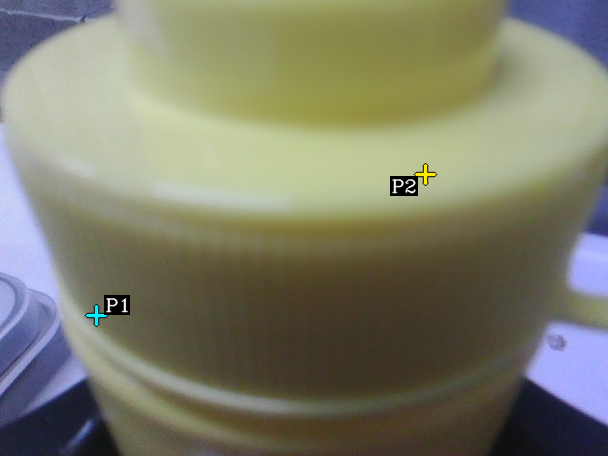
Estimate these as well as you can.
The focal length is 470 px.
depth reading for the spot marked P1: 0.080 meters
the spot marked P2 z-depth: 0.089 meters
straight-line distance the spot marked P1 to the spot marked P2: 0.064 meters
